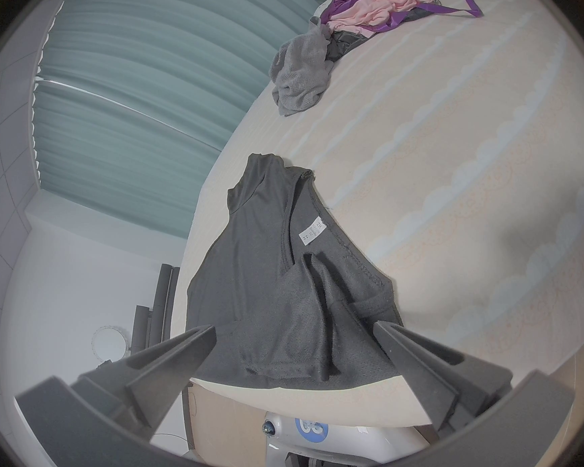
What's the distance from my viewpoint to the spot at pixel (403,322)? -> 9.6 centimetres.
Okay, the spot at pixel (317,113) versus the spot at pixel (184,318): which one's closer to the camera? -> The spot at pixel (317,113).
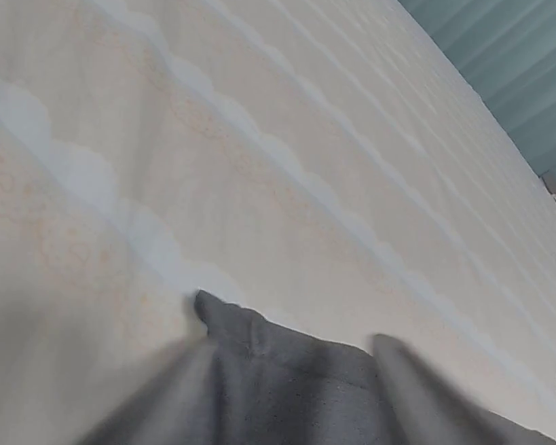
What's the distance from my viewpoint to the spot at pixel (54,265)? -> 8.5 centimetres.
Okay, the spot at pixel (178,218) versus the spot at pixel (241,58): which one's closer to the camera? -> The spot at pixel (178,218).
